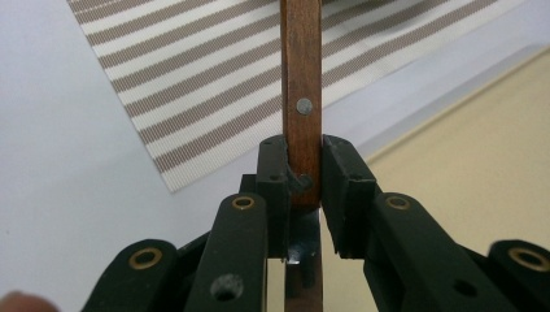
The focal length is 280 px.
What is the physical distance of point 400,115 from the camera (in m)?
0.218

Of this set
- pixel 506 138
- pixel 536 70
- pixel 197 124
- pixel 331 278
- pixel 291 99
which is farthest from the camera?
pixel 536 70

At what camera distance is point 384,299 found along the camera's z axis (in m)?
0.068

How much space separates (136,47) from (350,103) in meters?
0.167

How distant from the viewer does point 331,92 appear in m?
0.217

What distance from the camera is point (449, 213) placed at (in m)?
0.194

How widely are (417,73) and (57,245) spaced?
28.3cm

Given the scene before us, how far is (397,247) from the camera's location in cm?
6.0

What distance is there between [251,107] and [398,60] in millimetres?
132

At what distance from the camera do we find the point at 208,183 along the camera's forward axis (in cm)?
18.5

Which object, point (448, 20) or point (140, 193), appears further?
point (448, 20)

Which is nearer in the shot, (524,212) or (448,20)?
(524,212)

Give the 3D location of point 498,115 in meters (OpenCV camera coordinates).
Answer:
(0.180, -0.033, 0.225)

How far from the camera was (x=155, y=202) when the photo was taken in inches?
6.98

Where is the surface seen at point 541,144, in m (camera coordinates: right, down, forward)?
(0.211, -0.009, 0.221)

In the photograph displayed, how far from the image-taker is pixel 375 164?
19.8 centimetres

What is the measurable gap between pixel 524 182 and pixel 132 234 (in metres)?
0.277

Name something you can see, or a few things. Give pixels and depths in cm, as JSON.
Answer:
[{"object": "brown riveted wooden handle", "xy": [301, 78], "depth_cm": 9.8}]
